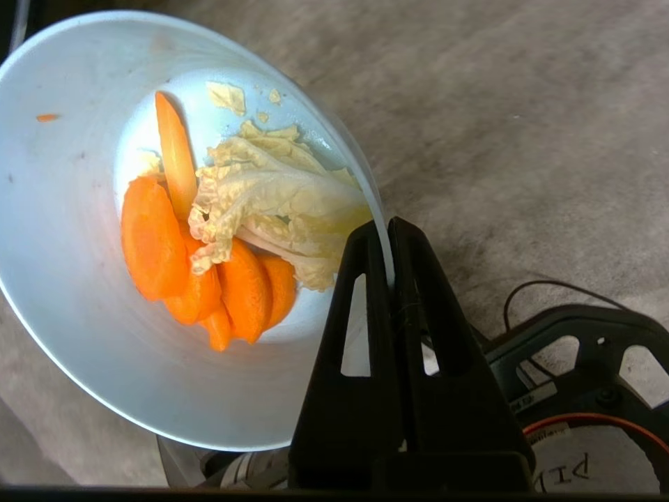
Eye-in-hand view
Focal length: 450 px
<question>Compare point 409,72 with point 267,150: which one is closer to the camera?</question>
<answer>Point 267,150 is nearer the lens.</answer>
<question>Compare point 529,52 with point 309,337: which one is closer to the camera?</question>
<answer>Point 309,337 is nearer the lens.</answer>
<question>Compare point 84,463 with point 246,318: which one is closer to the camera?</question>
<answer>Point 246,318 is nearer the lens.</answer>
<question>Give me the depth of point 253,145.</question>
<answer>Roughly 13.8 centimeters from the viewpoint.</answer>
<question>I need the actual distance from point 529,52 to point 246,318, not the on-screen one.</question>
<answer>That's roughly 65.3 centimeters.</answer>
